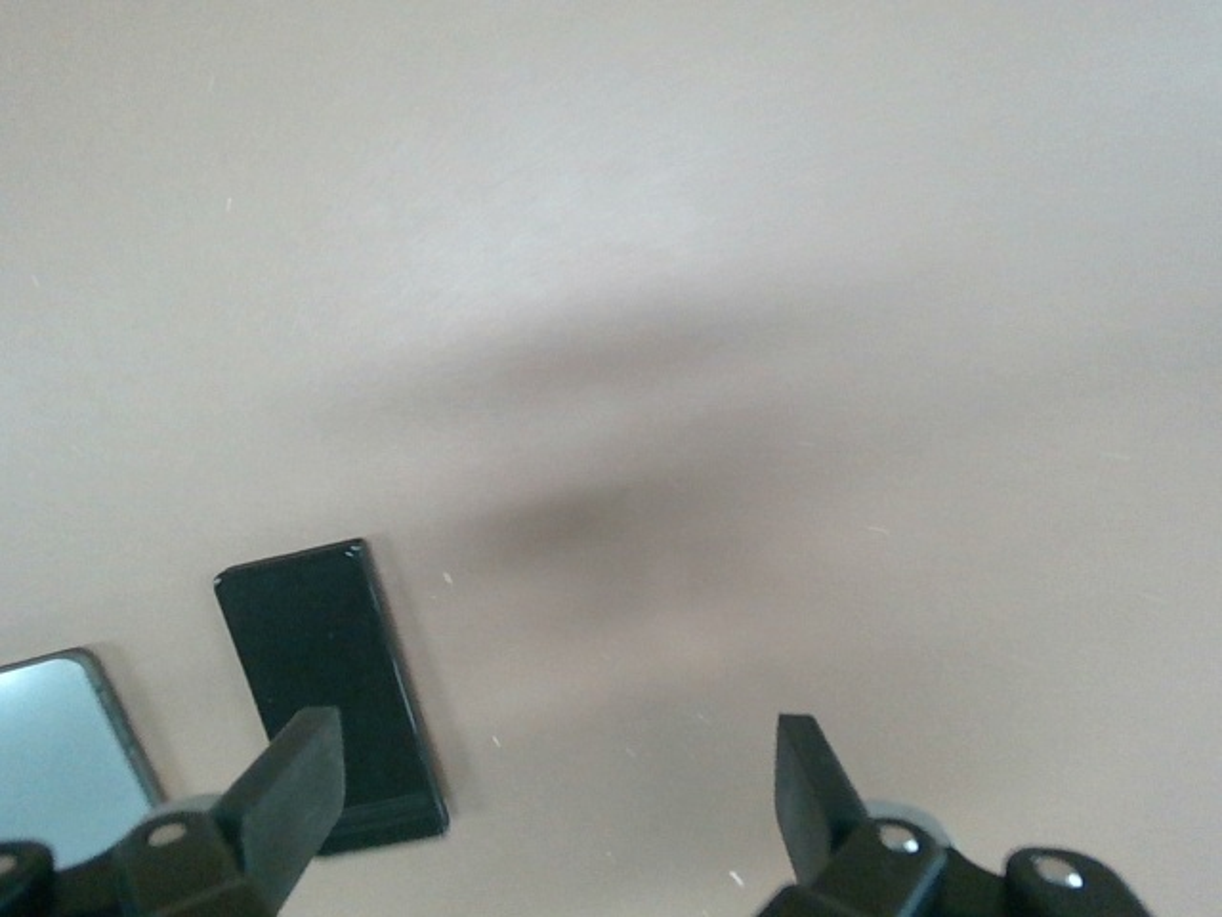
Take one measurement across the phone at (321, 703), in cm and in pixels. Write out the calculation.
Real size ≈ 7.6 cm
Edge pixels: (264, 722), (408, 677)
Size in the image = sqrt((408 - 264)^2 + (722 - 677)^2) = 151 px
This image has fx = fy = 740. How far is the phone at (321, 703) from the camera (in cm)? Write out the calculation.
Depth = focal length * real size / size in the image = 740 * 7.6 / 151 = 37.2 cm
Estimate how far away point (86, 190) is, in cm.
30.9
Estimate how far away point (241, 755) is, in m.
0.370
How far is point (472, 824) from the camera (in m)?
0.384
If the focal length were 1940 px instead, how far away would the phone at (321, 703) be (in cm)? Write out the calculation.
Depth = focal length * real size / size in the image = 1940 * 7.6 / 151 = 97.6 cm
